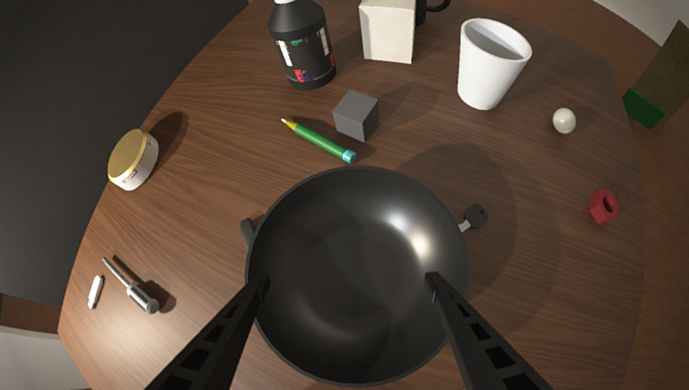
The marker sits 175 mm from the gripper's fingertips.
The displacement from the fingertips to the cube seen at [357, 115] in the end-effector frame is 10 mm right, 71 mm up and 154 mm forward.
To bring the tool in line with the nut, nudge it right.
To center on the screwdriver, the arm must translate left.
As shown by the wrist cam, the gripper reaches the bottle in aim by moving up.
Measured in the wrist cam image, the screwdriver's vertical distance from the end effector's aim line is 92 mm down.
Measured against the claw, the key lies right.
